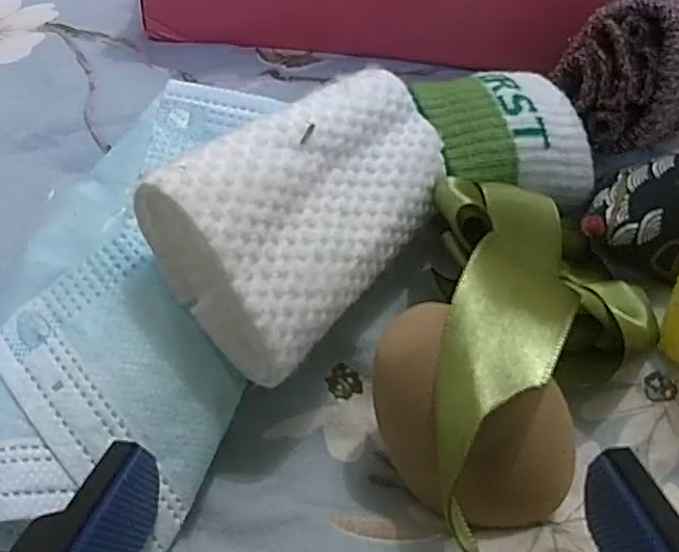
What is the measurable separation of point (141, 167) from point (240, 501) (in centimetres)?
8.7

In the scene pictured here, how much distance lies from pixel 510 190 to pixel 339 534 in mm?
98

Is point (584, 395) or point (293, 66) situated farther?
point (293, 66)

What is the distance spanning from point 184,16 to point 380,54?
0.077 metres

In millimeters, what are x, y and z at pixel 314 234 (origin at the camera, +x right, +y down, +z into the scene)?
(-5, -9, 138)

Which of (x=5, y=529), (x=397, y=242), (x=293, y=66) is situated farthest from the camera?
(x=293, y=66)

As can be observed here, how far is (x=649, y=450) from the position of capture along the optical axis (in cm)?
14.9

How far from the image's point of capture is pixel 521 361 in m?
0.110

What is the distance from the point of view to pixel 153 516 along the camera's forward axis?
0.111 meters

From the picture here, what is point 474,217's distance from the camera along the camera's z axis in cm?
15.1

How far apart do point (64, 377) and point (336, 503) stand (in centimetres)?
6.4

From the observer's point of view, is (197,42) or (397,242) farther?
(197,42)

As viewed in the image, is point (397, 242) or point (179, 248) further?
point (397, 242)

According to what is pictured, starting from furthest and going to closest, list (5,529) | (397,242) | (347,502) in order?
(397,242), (347,502), (5,529)

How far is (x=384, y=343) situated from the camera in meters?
0.132

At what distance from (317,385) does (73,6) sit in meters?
0.198

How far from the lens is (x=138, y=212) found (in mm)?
127

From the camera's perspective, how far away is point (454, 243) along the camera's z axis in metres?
0.156

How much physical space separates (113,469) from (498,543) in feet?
0.261

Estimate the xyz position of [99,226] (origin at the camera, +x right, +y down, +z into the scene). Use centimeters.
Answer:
(-5.8, -1.2, 14.6)

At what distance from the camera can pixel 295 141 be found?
0.457 feet

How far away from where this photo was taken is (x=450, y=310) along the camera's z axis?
124 mm

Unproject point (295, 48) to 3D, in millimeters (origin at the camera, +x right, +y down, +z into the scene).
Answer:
(-17, -87, 233)
